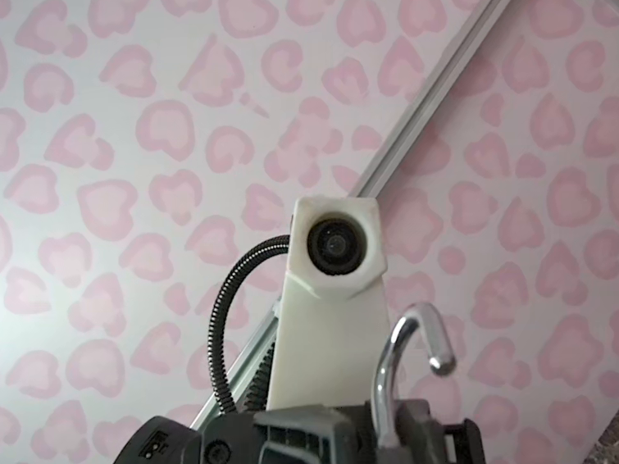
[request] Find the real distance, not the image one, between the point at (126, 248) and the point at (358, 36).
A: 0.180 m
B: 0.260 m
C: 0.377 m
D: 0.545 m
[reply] C
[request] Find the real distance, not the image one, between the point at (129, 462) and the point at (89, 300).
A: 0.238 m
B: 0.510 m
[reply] B
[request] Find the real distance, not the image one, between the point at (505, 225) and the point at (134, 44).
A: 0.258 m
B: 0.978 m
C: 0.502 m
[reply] C
